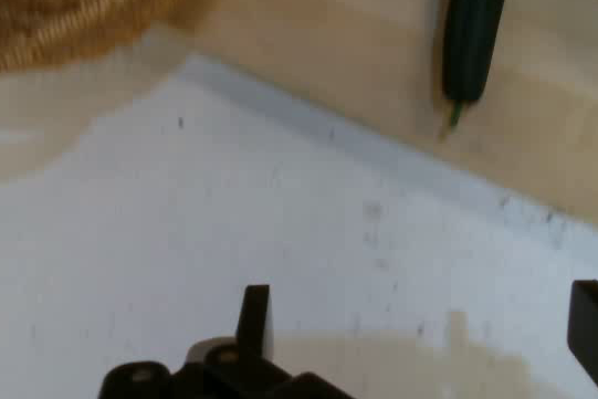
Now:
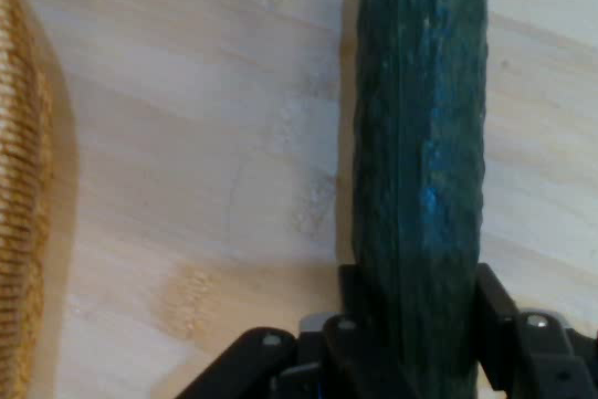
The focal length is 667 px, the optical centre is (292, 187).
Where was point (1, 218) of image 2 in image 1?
out of view
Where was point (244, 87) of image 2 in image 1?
out of view
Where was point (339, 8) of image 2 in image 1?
out of view
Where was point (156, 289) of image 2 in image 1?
out of view
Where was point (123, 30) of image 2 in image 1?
out of view
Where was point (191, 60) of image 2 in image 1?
out of view
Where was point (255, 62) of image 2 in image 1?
out of view
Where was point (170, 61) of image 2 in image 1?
out of view
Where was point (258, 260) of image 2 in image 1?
out of view
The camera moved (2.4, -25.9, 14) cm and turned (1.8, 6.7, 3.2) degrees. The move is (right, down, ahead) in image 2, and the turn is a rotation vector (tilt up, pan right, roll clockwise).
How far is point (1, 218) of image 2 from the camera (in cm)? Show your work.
Match in image 1: out of view, so can't triangulate
Depth by eye ~ 15.8 cm
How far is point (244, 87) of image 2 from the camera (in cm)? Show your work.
Match in image 1: out of view, so can't triangulate
Depth by eye ~ 23.9 cm
